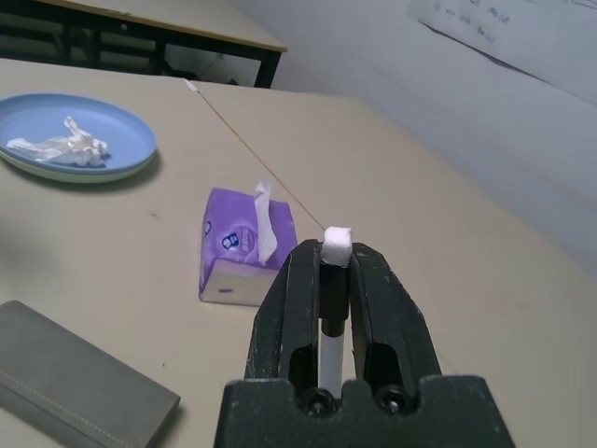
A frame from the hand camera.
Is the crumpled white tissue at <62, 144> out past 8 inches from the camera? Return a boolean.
true
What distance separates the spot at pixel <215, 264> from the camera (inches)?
approx. 13.8 inches
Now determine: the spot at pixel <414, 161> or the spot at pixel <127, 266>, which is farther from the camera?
the spot at pixel <414, 161>
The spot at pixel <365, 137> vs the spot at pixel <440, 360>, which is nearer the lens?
the spot at pixel <440, 360>
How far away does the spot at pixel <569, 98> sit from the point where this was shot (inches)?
approx. 44.7 inches
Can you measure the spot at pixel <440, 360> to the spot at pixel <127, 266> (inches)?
approx. 14.5 inches
